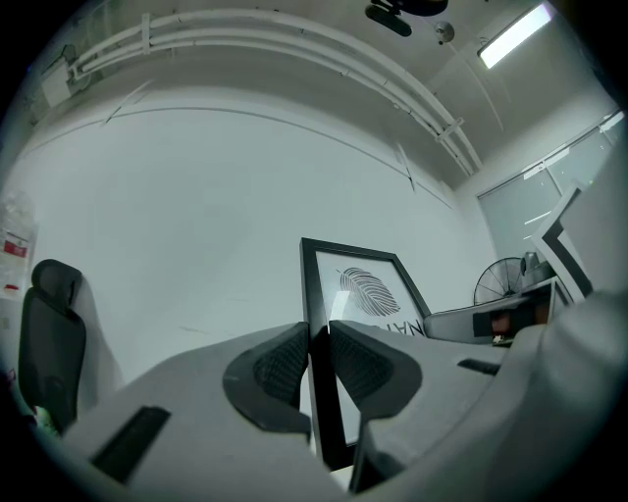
Q: In this picture, how far from the camera is point (332,153)? Write numbers in words.
A: Eighty-one centimetres
Q: Range to point (373,137)? Write numbers in words.
A: One hundred seventeen centimetres
Q: Estimate the camera's range to point (332,172). Write numbers in words.
A: Seventy-five centimetres
